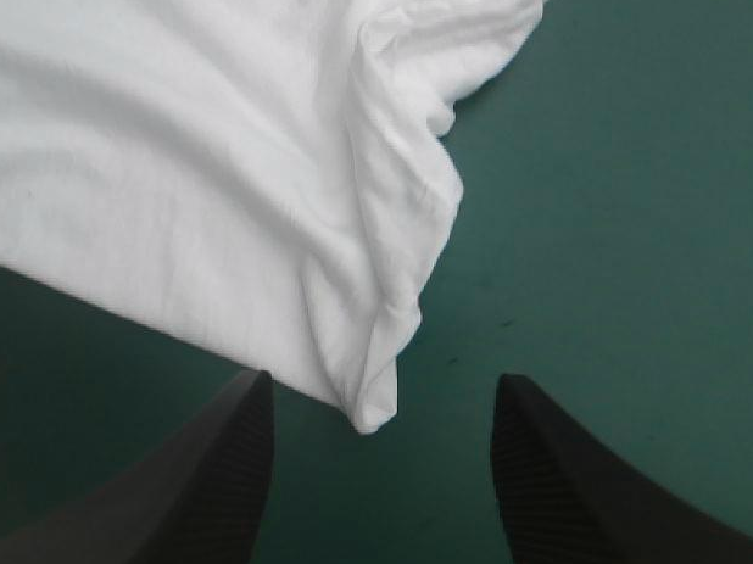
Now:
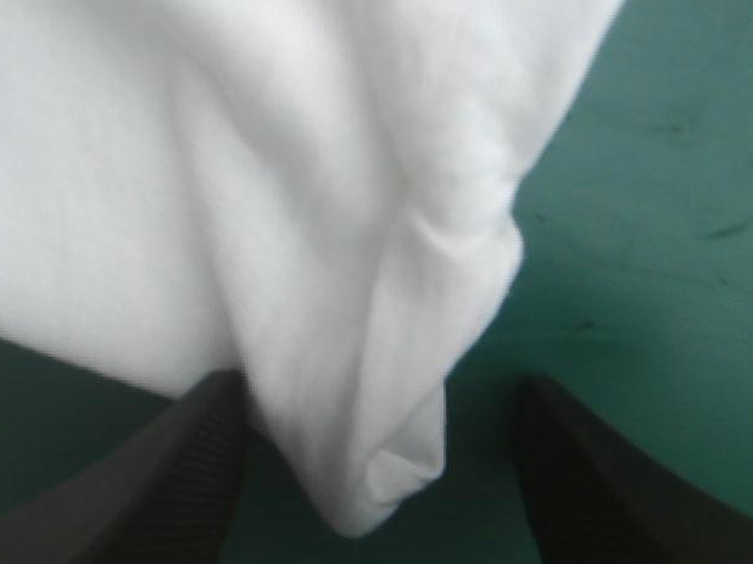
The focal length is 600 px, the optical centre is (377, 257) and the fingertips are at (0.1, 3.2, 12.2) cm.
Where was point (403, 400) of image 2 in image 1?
[379, 364]
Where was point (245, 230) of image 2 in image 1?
[325, 312]
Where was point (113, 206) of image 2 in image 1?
[271, 302]
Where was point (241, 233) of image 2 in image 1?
[323, 313]
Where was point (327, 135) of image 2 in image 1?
[356, 278]
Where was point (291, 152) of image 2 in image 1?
[344, 285]
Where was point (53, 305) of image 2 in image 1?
[243, 339]
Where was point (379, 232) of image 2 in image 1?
[375, 311]
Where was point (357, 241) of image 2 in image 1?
[365, 315]
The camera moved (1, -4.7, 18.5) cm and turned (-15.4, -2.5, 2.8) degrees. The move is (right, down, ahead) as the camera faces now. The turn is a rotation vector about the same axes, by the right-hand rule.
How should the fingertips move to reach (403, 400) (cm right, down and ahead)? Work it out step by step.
Same point in image 1: (379, 364)
Lens distortion: small
Corrected for the turn = (379, 364) rotated by (15.4, 2.5, -2.8) degrees = (406, 201)
Parallax in y = 201 - 400 = -199 px
Pixels from centre = 201 - 257 = -56 px
Depth = (focal length * move down - pixels from centre * move ahead) / parallax = (600 * (-4.7) - (-56) * 18.5) / (-199) = (-2820 - (-1036)) / (-199) = -1784 / (-199) = 9.0 cm
Right of the camera = (x - centre x) * depth / focal length = (403 - 377) * 9.0 / 600 = 0.4 cm
Down from the camera = (y - centre y) * depth / focal length = (400 - 257) * 9.0 / 600 = 2.1 cm
Offset = (right, down, depth) - fingertips = (0.4, 2.1, 9.0) - (0.1, 3.2, 12.2) = (0.3, -1.1, -3.2) cm
Between the fingers? no
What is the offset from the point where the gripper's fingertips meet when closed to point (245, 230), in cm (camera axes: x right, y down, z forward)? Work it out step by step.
Same point in image 1: (325, 312)
Lens distortion: small
Corrected for the turn = (325, 312) rotated by (15.4, 2.5, -2.8) degrees = (350, 151)
Parallax in x = 350 - 245 = 105 px
Pixels from centre = 350 - 377 = -27 px
Depth = (focal length * move right - pixels from centre * move ahead) / parallax = (600 * 1 - (-27) * 18.5) / 105 = (600 - (-499.5)) / 105 = 1099.5 / 105 = 10.5 cm
Right of the camera = (x - centre x) * depth / focal length = (245 - 377) * 10.5 / 600 = -2.3 cm
Down from the camera = (y - centre y) * depth / focal length = (230 - 257) * 10.5 / 600 = -0.5 cm
Offset = (right, down, depth) - fingertips = (-2.3, -0.5, 10.5) - (0.1, 3.2, 12.2) = (-2.4, -3.7, -1.7) cm
Between the fingers? no
